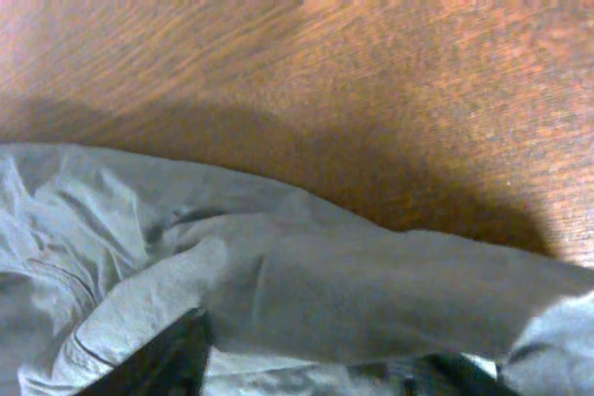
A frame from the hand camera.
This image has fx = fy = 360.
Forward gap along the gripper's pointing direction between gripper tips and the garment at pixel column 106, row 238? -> 7.2 cm
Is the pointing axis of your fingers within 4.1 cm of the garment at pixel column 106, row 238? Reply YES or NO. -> NO
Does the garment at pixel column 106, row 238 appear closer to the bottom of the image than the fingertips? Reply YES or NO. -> NO
